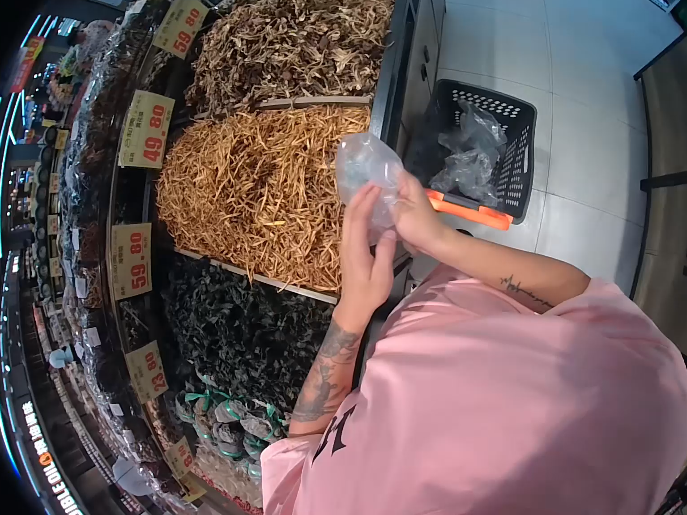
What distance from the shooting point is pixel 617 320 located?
5.26 inches

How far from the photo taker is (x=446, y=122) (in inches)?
42.69

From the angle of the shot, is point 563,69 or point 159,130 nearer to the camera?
point 159,130

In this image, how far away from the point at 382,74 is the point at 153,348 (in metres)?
1.068

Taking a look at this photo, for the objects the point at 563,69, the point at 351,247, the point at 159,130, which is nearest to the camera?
the point at 351,247

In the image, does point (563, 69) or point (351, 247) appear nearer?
point (351, 247)

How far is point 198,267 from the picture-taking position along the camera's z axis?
0.724 meters

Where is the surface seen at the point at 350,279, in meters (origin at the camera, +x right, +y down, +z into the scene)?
(0.008, 0.026, 0.323)

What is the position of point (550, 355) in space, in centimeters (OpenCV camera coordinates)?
(15.0, 7.4, 15.0)

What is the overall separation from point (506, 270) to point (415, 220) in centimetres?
13.3

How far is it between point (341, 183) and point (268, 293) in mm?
429

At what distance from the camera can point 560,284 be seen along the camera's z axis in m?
0.268

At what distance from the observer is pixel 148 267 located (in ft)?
2.313

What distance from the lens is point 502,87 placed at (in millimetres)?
1091

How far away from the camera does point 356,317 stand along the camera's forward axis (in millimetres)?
339

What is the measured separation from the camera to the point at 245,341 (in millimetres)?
604

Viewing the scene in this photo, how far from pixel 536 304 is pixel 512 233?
112.4 cm

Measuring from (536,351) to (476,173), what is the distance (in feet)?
3.525

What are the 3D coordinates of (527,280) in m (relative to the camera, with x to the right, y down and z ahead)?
(0.228, 0.029, 0.286)

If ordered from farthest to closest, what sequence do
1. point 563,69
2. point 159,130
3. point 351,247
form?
point 563,69 > point 159,130 > point 351,247

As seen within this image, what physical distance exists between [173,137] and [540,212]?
5.339ft

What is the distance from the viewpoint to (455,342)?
9.47 inches
